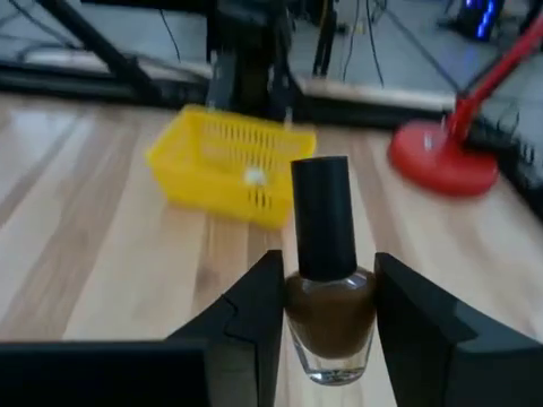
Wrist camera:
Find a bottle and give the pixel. 325,295
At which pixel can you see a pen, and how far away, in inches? I don't see the pen anywhere in the frame.
